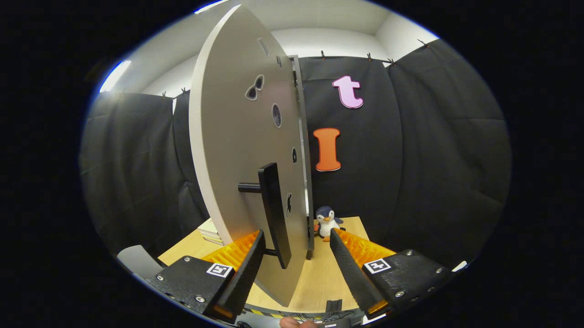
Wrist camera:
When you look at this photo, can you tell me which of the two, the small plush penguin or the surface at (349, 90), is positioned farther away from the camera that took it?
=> the surface at (349, 90)
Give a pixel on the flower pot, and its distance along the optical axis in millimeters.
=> not in view
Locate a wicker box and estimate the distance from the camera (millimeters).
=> no wicker box in this image
